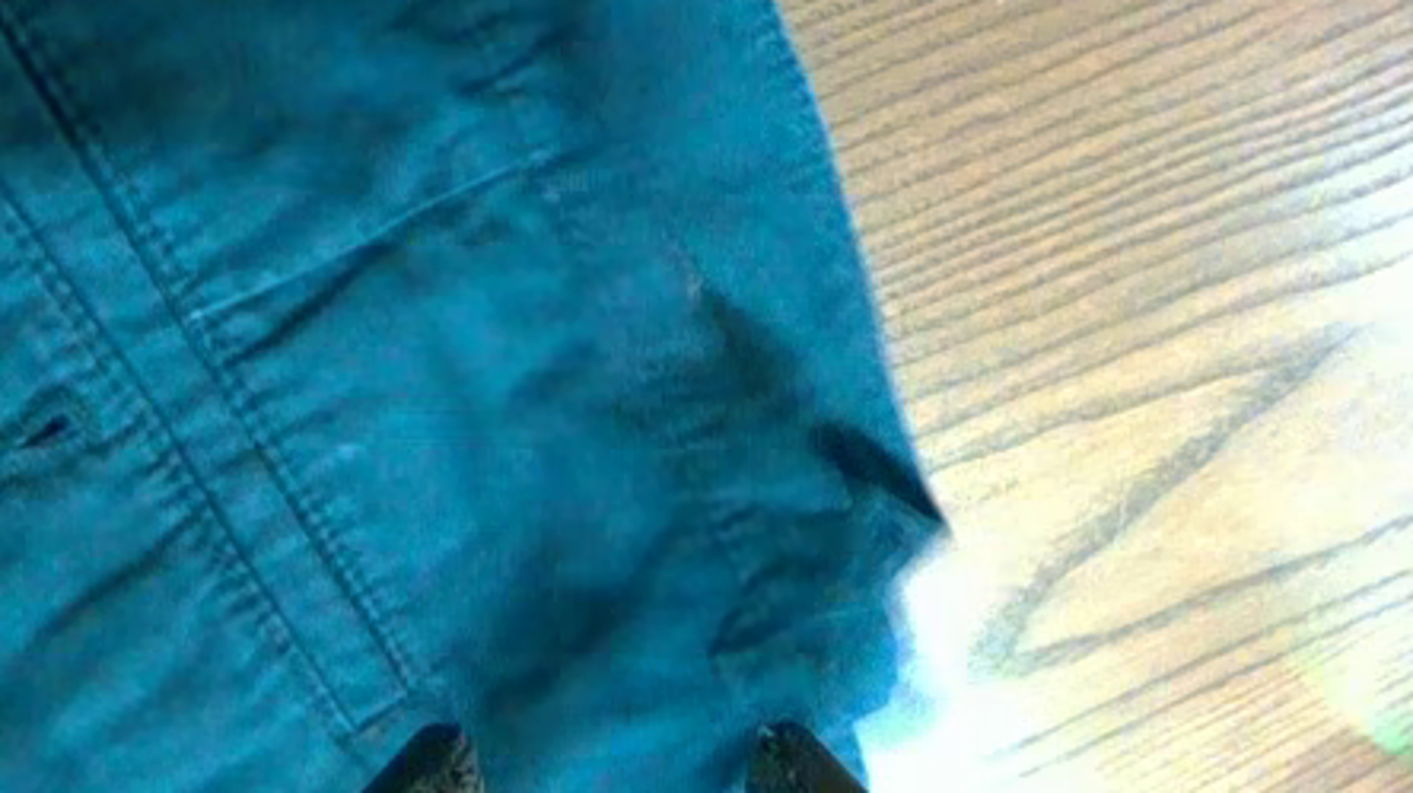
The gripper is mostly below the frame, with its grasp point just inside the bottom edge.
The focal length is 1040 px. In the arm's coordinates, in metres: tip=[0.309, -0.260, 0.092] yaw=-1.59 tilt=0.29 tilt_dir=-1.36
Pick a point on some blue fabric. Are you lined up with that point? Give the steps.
Blue fabric: at (240, 383)
Where the gripper would land: (453, 390)
Offset right in the image: about -0.036 m
Offset up in the image: about 0.004 m
Image right, in the arm's axes = (cos(yaw), sin(yaw)) = (cos(-1.59), sin(-1.59)) = (-0.019, -1.000)
Image up, in the arm's axes = (-sin(yaw), cos(yaw)) = (1.000, -0.019)
Move = offset right * image right + offset up * image up = -0.036 * (-0.019, -1.000) + 0.004 * (1.000, -0.019) = (0.005, 0.036) m
Goal = tip + move = (0.309, -0.260) + (0.005, 0.036) = (0.314, -0.224) m
Length of the move = sqrt(0.005^2 + 0.036^2) = 0.036 m
Lined up (within 0.02 m)? 0.036 >= 0.02, so no
